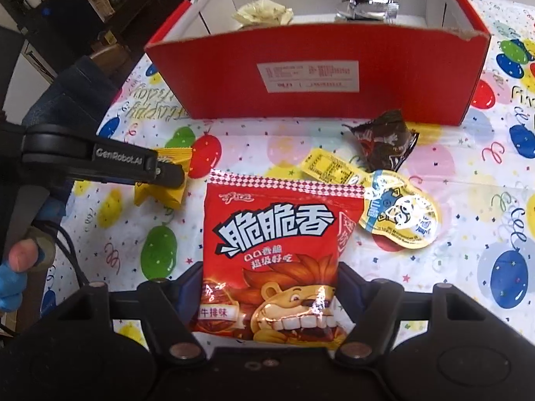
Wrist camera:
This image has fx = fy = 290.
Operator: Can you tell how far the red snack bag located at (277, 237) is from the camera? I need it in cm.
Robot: 13.9 cm
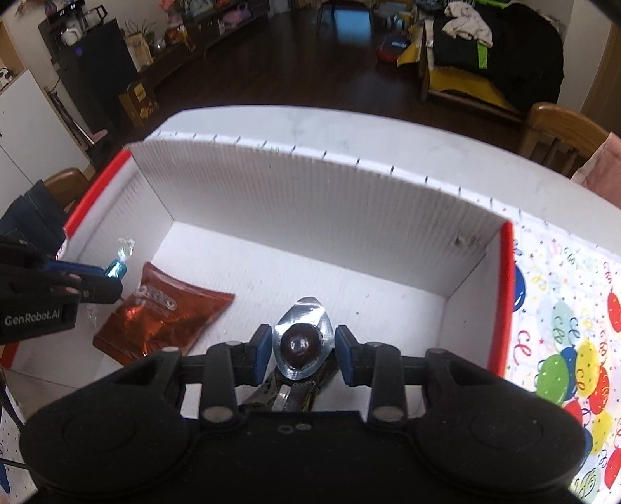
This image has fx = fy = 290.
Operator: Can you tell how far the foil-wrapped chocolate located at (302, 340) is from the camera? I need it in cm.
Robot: 14.1 cm
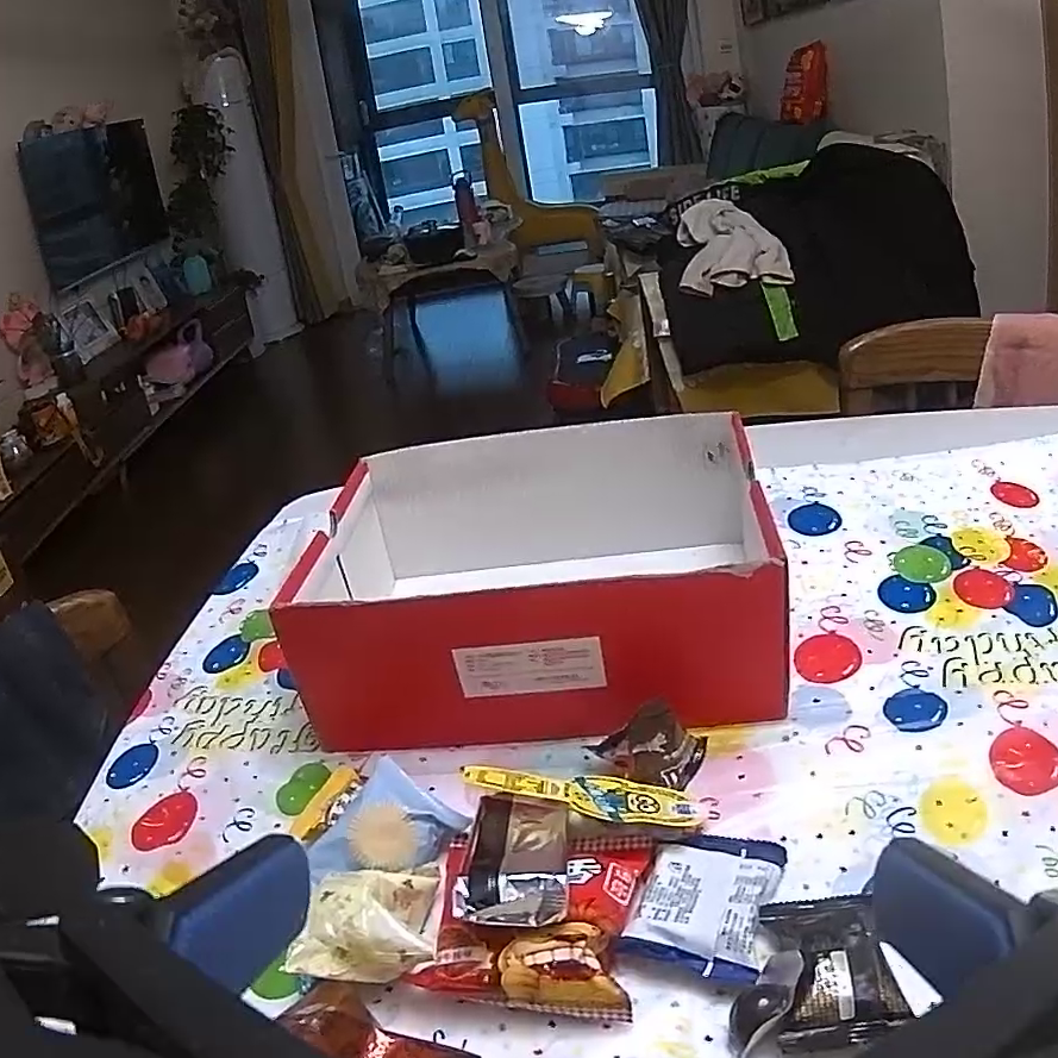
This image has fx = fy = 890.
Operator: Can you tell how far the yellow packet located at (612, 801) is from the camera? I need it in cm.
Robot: 42.9 cm
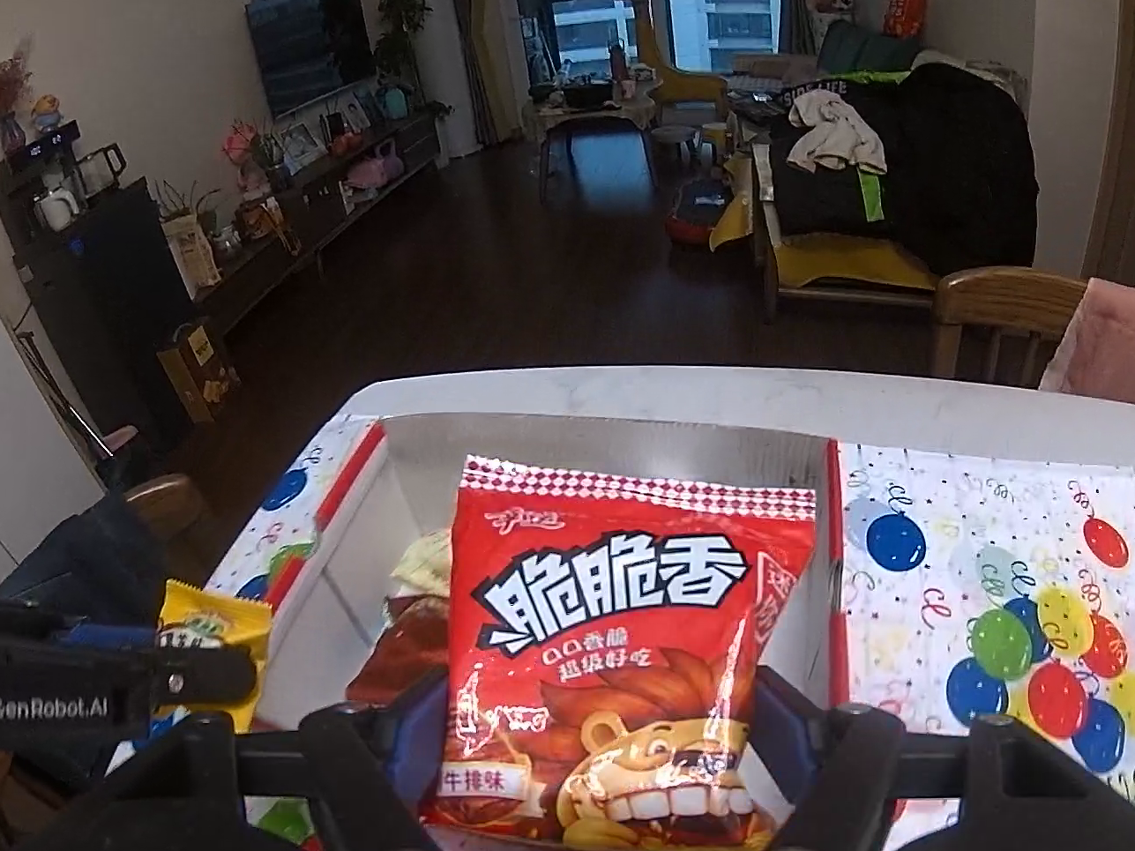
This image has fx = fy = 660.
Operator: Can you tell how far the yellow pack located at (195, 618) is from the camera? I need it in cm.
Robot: 19.8 cm
